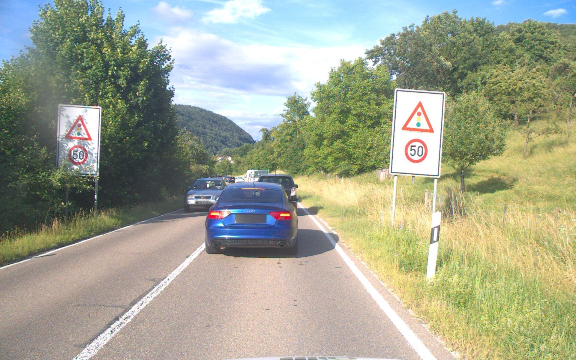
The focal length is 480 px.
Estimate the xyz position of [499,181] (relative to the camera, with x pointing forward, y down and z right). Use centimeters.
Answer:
(2890, 25, 1235)

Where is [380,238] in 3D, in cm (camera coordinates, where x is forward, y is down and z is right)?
(1111, 134, 202)

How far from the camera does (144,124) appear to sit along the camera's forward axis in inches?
835

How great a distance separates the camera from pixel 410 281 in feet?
22.5

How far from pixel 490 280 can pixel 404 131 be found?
5749 millimetres

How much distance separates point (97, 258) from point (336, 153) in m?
39.1

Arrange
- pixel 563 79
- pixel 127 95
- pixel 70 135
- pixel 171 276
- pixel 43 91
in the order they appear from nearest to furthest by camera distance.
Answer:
pixel 171 276
pixel 70 135
pixel 43 91
pixel 127 95
pixel 563 79

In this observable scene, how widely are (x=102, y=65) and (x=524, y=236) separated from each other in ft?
53.9

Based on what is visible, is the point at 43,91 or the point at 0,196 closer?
the point at 0,196

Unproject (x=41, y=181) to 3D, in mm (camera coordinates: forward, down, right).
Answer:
(13573, 113, -7035)

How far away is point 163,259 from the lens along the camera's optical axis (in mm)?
9039

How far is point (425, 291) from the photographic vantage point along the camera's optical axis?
650 cm

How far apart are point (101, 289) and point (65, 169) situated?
9287 mm

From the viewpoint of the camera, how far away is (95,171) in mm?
14643

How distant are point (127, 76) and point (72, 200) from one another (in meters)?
5.18

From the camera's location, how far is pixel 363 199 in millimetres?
22778

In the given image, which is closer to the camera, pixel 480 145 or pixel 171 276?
pixel 171 276

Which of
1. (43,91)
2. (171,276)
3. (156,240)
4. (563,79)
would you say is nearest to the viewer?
(171,276)

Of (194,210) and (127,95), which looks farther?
(194,210)

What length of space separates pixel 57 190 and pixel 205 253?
6.78 m

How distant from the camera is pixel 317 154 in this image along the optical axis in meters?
52.1

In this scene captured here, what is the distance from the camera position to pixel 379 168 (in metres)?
41.3

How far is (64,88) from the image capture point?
58.5 ft
